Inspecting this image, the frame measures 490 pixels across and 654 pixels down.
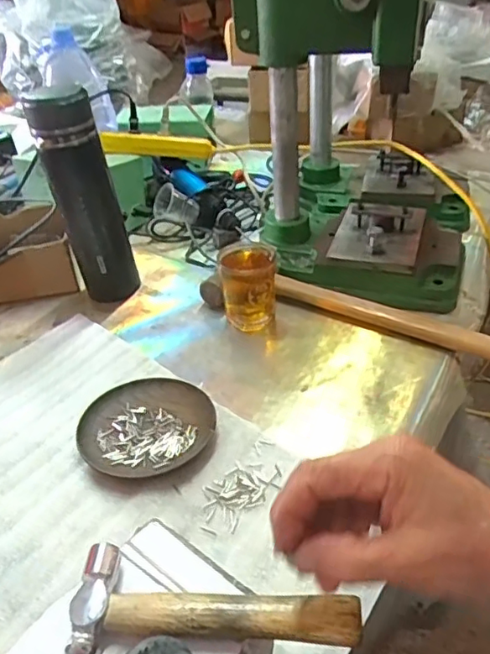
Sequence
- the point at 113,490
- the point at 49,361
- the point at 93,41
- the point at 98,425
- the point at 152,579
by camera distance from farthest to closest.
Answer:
the point at 93,41 → the point at 49,361 → the point at 98,425 → the point at 113,490 → the point at 152,579

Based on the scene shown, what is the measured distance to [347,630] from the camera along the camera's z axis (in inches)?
10.94

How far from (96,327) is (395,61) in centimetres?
40.6

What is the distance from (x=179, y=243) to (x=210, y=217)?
0.215 feet

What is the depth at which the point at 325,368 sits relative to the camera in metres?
0.549

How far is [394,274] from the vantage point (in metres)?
0.632

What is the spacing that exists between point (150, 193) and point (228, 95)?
1.650 meters

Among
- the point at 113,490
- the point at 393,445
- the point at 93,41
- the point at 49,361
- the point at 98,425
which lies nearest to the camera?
the point at 393,445

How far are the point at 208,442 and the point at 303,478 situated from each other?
227mm

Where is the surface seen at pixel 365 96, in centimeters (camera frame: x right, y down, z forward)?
(20.0, -38.2, 95.1)

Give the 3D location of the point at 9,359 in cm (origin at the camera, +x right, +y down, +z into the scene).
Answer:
(-24.1, 3.4, 58.4)

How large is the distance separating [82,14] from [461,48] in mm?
743

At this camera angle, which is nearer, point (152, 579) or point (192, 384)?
point (152, 579)

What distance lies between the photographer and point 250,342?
597 millimetres

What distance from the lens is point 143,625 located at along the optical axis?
285 mm

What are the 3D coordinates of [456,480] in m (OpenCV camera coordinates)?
(0.092, 0.067, 0.243)

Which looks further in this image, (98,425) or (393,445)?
(98,425)

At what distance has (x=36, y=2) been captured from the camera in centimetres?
106.9

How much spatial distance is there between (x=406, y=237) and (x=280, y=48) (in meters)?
0.251

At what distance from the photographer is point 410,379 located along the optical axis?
1.731 ft

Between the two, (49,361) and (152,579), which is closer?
(152,579)

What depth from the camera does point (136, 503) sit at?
0.428m

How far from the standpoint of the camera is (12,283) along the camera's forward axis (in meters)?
0.665
